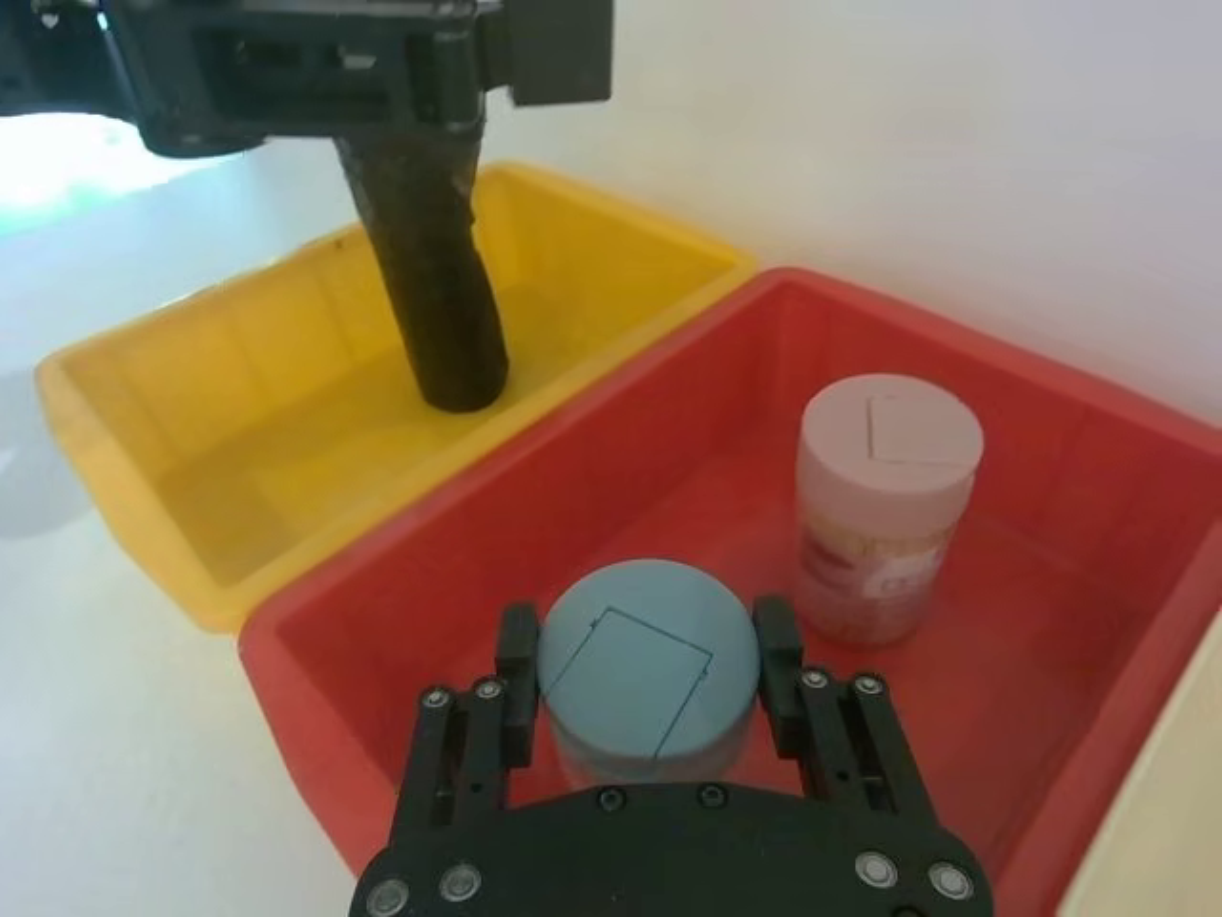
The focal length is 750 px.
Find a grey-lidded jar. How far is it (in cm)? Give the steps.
Pixel: (648, 673)
Edge pixels: (539, 669), (758, 669)
Span in the image = 758 - 539 = 219 px
Actual span ≈ 4.7 cm
Distance from the camera = focal length × actual span / span in the image = 750 × 4.7 / 219 = 16.1 cm
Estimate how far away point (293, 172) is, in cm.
56.7
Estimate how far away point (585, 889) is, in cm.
9.7
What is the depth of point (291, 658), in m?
0.19
